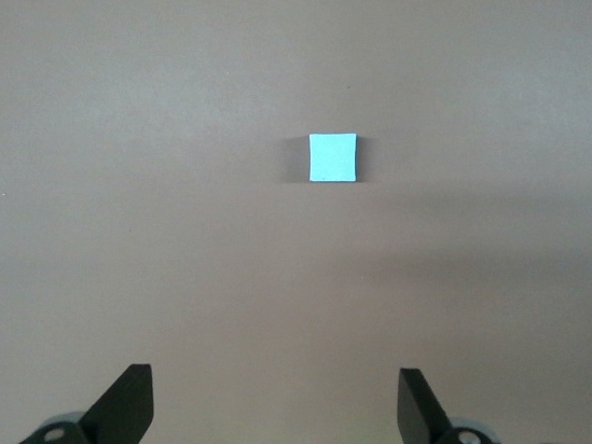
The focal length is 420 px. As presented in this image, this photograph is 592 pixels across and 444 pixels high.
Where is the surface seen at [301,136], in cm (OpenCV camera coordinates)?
(0.8, -12.0, 59.0)

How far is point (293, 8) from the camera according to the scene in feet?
1.845

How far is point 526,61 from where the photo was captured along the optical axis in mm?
556

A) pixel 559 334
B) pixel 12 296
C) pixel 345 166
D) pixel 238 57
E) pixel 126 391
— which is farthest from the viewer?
pixel 12 296

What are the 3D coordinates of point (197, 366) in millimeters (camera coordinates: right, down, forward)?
(-156, 231, 660)

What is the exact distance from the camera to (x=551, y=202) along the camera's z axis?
585 mm

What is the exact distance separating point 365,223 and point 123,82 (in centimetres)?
39.5

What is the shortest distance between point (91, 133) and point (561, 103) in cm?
65.8

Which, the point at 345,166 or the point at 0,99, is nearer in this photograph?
the point at 345,166

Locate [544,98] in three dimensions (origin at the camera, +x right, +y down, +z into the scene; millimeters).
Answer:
(336, -167, 562)

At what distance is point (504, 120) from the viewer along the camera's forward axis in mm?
570

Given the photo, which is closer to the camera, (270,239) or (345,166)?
(345,166)

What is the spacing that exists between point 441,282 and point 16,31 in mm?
700

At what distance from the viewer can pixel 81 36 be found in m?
0.584

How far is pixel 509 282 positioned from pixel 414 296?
14.0cm

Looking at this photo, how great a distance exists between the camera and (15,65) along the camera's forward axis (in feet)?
1.956

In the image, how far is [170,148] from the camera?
0.604 m

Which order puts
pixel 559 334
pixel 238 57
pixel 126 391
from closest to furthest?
pixel 126 391, pixel 238 57, pixel 559 334

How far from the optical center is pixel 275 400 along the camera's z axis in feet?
2.172

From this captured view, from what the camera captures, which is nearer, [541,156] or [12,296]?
[541,156]

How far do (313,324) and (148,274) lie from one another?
0.264 metres

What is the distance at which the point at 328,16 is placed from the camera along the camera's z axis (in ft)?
1.842

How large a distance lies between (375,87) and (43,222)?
528 mm
